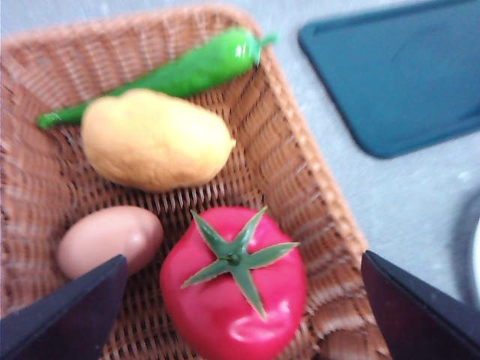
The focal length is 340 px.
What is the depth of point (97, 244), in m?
0.193
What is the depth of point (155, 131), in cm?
20.4
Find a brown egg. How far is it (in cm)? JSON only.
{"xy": [108, 240], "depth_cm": 19.5}
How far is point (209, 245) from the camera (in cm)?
17.1
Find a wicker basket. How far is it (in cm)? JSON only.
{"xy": [301, 172], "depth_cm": 22.0}
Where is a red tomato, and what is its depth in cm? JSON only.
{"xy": [233, 293], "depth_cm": 16.0}
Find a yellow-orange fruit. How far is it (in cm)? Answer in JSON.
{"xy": [154, 139], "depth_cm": 20.4}
